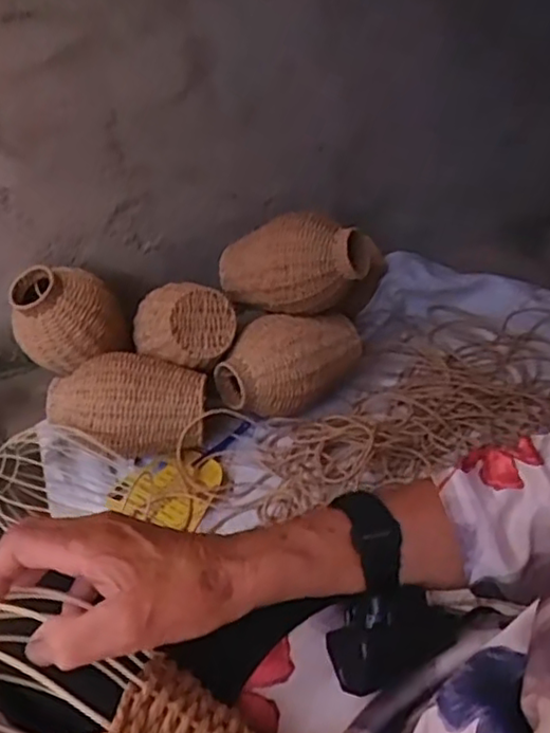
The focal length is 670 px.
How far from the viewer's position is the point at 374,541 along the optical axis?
14.64 inches

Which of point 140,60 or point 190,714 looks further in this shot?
point 140,60

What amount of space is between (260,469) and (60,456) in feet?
1.14

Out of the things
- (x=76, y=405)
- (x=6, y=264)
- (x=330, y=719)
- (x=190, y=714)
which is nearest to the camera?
(x=190, y=714)

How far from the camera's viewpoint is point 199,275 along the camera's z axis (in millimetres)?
1485

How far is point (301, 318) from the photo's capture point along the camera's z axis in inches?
47.35

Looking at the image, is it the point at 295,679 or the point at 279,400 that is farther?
the point at 279,400

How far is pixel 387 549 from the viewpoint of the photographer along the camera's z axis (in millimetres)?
373

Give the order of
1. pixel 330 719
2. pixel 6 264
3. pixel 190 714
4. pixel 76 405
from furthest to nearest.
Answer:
pixel 6 264 → pixel 76 405 → pixel 330 719 → pixel 190 714

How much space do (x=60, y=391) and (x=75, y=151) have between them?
41.4 centimetres

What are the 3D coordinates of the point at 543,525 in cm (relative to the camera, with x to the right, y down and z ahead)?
(15.2, 9.0, 38.5)

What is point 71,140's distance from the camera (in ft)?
3.67

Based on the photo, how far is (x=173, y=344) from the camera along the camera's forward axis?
113.9 cm

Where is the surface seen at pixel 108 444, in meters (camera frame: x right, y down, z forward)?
(-0.274, 0.128, 1.094)

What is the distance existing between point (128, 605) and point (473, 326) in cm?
128.1

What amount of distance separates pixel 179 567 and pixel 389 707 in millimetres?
133

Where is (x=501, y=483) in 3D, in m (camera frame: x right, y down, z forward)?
(0.131, 0.068, 0.390)

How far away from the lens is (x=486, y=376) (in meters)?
1.34

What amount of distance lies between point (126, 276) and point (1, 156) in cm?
33.8

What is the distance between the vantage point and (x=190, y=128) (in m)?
1.24

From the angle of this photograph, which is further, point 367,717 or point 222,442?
point 222,442

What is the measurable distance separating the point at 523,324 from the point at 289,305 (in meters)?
0.59

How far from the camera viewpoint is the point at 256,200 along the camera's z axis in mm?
1346
